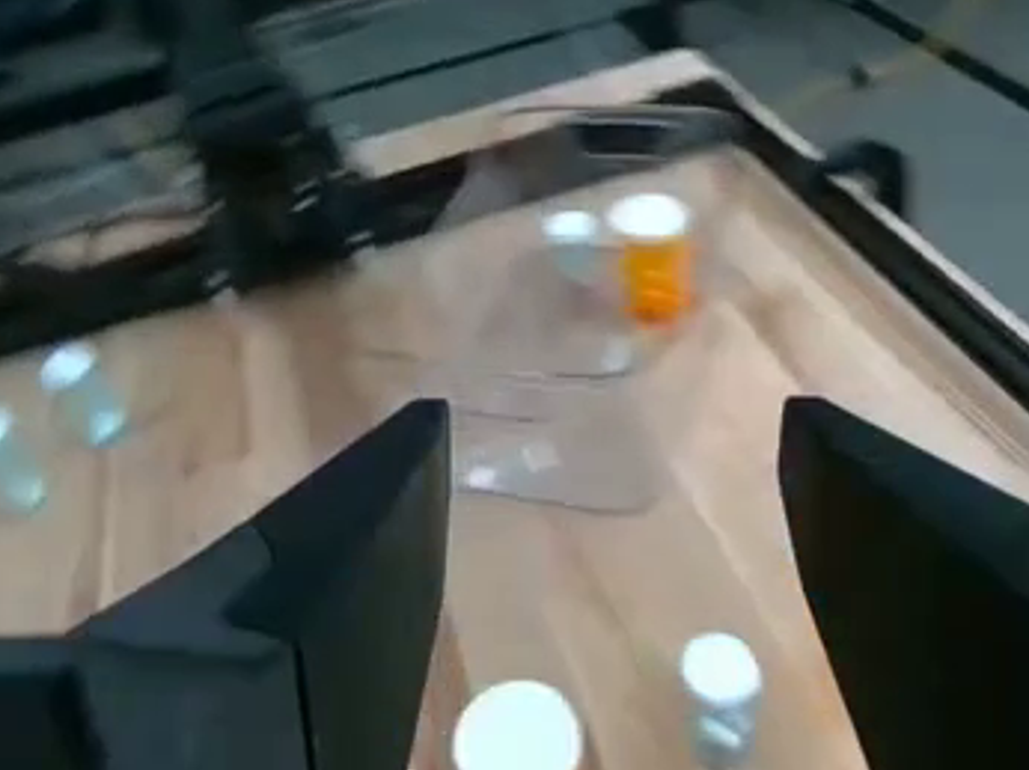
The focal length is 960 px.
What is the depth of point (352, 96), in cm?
291.7
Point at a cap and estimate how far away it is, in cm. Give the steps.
Pixel: (521, 735)
Endpoints: (453, 743), (581, 743)
Size in the image = 581 − 453 = 128 px
True size ≈ 4.6 cm
Depth = focal length × true size ÷ size in the image = 960 × 4.6 ÷ 128 = 34.5 cm
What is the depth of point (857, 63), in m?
2.662
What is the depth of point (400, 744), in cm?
8.4
